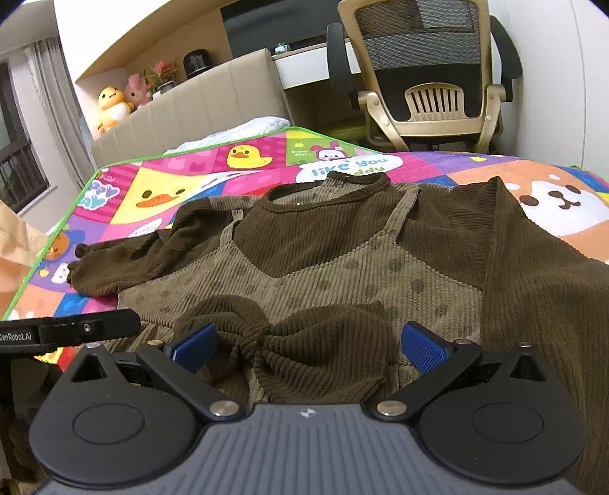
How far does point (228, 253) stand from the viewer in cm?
23.1

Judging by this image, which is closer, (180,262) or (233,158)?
(180,262)

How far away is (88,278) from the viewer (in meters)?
0.315

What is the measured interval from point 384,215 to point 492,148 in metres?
0.879

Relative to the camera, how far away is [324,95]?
1321mm

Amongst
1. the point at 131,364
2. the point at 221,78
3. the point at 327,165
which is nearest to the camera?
the point at 131,364

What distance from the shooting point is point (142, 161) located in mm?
598

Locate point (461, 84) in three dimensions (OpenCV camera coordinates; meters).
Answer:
(0.459, -0.527, 0.647)

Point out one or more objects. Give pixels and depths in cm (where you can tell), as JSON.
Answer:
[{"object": "mesh office chair", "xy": [430, 76]}, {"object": "brown dress", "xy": [324, 263], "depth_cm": 19.1}, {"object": "bunched dark brown bow", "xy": [282, 335], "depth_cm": 13.9}]

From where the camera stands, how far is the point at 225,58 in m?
1.419

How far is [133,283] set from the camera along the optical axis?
0.742ft

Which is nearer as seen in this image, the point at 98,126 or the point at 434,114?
the point at 434,114

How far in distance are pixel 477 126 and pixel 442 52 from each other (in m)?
0.250

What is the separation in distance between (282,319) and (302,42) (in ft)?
5.168

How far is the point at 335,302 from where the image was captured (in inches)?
6.42

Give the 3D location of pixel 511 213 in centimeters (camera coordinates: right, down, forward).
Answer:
(14.9, -3.4, 16.8)

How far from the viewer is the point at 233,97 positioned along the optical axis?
3.644 ft

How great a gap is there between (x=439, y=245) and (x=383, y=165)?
0.199 meters
